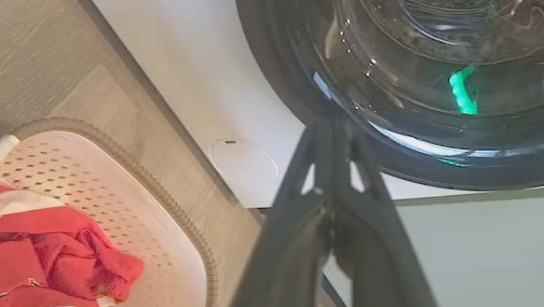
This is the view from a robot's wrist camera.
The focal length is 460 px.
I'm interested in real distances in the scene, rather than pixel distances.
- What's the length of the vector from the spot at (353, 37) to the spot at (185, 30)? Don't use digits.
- Twenty-one centimetres
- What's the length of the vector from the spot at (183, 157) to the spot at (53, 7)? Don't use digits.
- Twenty-eight centimetres
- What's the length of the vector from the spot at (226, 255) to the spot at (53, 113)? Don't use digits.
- Thirty-eight centimetres
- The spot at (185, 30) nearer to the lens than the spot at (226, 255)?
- Yes
